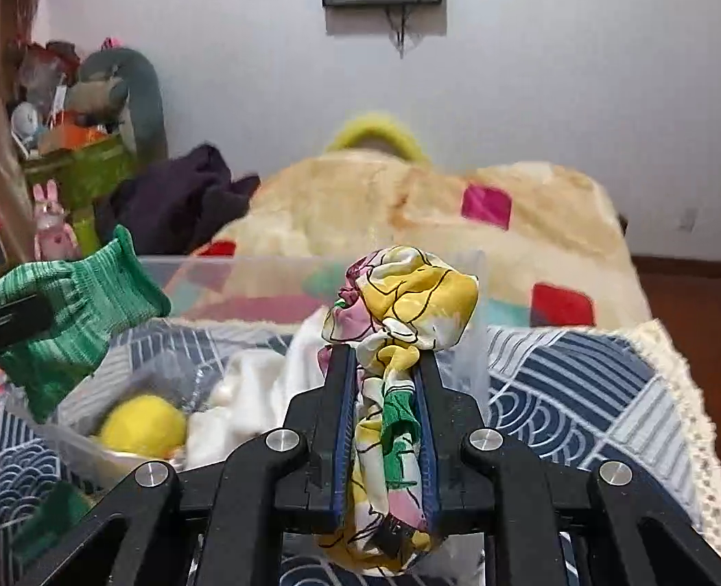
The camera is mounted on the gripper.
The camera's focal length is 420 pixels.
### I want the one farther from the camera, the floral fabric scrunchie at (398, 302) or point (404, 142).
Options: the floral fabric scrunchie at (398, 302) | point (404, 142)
point (404, 142)

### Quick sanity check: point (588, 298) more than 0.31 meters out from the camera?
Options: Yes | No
Yes

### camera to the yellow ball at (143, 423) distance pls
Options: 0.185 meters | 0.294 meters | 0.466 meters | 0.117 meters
0.185 meters

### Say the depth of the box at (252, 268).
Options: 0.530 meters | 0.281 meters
0.281 meters

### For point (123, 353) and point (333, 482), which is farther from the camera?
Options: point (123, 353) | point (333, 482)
point (123, 353)

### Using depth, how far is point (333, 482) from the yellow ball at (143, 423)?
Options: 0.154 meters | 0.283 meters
0.154 meters

